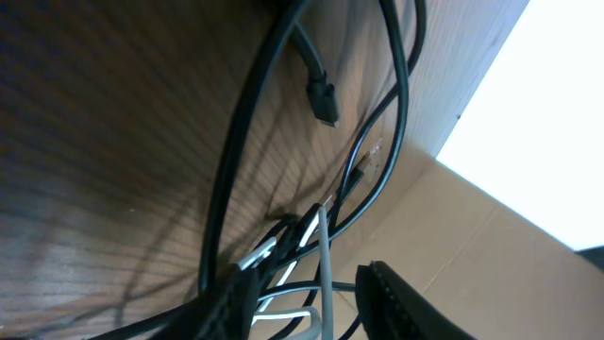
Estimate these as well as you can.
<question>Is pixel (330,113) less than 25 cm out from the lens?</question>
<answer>yes</answer>
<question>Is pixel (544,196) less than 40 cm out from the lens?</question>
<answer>no</answer>
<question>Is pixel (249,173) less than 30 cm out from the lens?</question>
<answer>yes</answer>
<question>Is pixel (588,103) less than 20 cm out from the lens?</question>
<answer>no</answer>
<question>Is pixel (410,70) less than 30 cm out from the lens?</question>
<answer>yes</answer>
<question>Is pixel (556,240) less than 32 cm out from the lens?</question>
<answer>no</answer>
